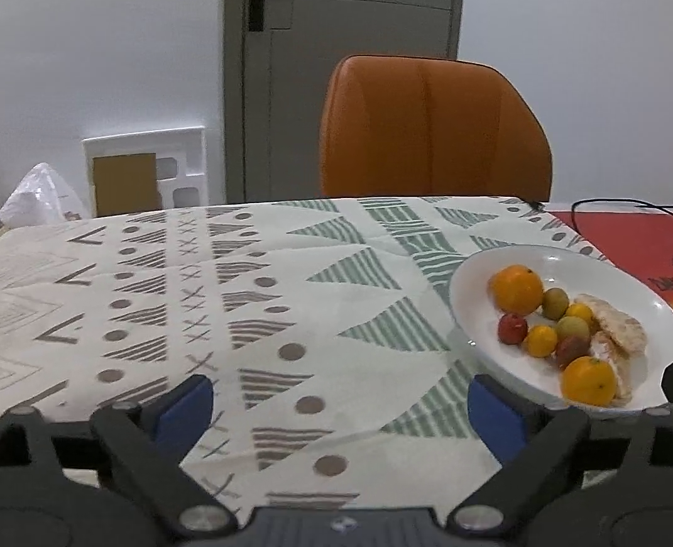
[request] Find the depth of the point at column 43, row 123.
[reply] 142 centimeters
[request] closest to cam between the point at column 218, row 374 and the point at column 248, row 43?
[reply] the point at column 218, row 374
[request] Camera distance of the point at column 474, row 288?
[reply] 36 centimeters
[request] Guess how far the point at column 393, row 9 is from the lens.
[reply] 152 centimeters
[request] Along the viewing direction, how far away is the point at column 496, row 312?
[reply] 37 centimeters
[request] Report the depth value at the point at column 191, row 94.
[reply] 153 centimeters
